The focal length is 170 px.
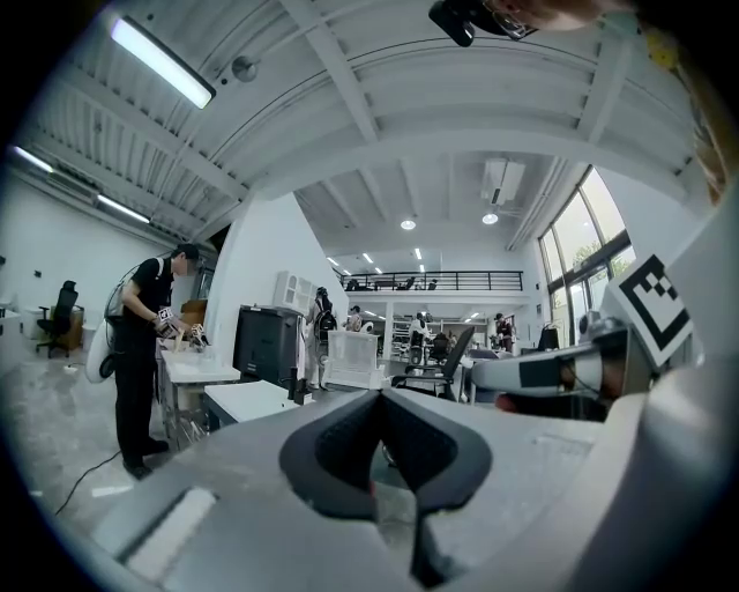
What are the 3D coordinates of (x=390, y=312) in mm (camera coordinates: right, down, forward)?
(593, 470, 6121)

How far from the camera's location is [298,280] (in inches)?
125.39

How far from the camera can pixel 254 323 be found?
153.2 centimetres

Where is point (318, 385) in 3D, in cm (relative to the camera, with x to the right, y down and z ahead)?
(-79.2, 121.9, 225.9)

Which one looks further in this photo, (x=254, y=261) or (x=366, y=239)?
(x=366, y=239)

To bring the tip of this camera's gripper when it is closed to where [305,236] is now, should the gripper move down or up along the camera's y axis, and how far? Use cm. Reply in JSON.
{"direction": "up", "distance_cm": 146.6}

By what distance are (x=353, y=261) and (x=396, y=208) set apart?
2.938 metres

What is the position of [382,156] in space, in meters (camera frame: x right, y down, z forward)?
(0.071, -1.179, 1.201)

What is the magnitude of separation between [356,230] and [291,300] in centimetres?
504.2

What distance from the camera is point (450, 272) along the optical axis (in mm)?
5657

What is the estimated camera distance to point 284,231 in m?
3.006

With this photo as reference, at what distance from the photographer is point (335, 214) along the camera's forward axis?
640.2cm

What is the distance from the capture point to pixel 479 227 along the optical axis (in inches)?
217.01

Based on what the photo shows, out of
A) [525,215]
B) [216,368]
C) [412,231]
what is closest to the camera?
[216,368]

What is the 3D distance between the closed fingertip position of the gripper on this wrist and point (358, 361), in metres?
1.439

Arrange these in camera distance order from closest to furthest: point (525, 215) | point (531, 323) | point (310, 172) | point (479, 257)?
point (310, 172) → point (525, 215) → point (531, 323) → point (479, 257)

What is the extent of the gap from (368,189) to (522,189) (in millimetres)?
4586

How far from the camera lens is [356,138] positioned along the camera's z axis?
1.159 metres

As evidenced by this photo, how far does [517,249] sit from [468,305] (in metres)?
2.807

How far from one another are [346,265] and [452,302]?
4.735 meters

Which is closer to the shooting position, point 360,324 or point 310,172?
point 310,172

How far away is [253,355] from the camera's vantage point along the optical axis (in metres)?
1.452

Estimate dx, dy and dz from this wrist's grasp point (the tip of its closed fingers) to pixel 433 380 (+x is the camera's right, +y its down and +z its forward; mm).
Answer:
(325, 404, 789)

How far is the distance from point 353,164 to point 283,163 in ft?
2.922

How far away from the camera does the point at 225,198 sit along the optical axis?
1.995m

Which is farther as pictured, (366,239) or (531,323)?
(366,239)

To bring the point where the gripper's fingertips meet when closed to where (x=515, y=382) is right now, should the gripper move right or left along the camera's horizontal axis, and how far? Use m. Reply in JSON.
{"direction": "right", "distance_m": 0.097}
